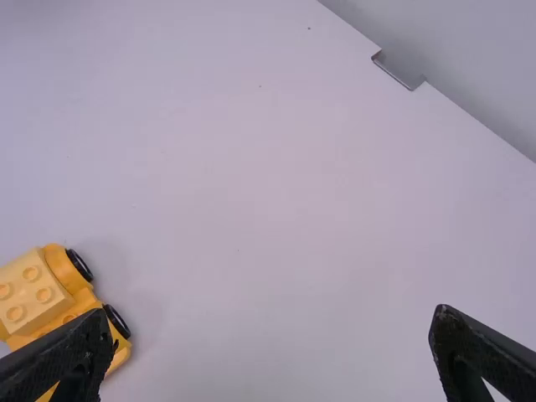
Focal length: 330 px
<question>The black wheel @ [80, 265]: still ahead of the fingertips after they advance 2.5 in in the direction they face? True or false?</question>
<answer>true</answer>
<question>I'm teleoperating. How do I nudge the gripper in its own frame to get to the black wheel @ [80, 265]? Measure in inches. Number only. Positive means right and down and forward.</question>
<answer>(-4.9, 2.2, 4.1)</answer>
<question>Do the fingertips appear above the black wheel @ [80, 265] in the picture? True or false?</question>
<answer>false</answer>
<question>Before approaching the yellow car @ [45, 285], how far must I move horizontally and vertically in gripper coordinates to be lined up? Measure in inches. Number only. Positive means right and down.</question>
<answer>(-5.2, 2.1)</answer>
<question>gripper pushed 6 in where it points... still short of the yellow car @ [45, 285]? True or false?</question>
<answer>false</answer>
